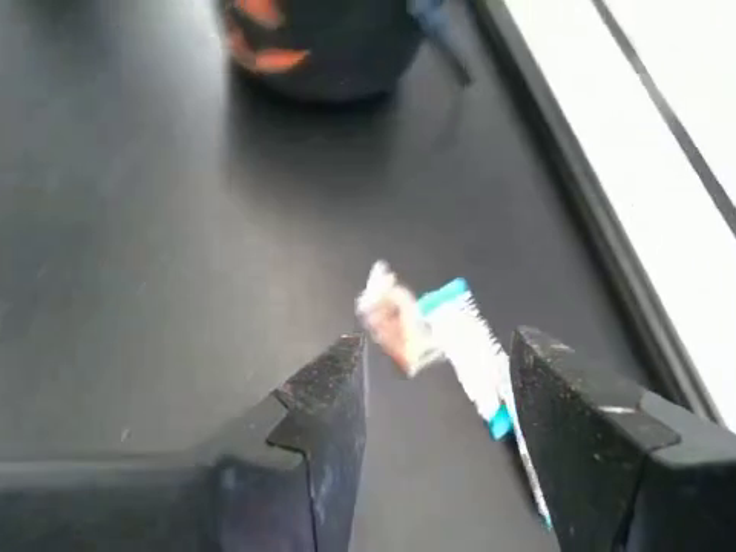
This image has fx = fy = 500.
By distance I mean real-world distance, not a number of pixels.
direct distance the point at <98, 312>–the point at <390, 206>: 193 mm
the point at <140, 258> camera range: 307 mm
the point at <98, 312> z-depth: 290 mm
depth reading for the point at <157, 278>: 304 mm
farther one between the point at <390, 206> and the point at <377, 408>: the point at <390, 206>
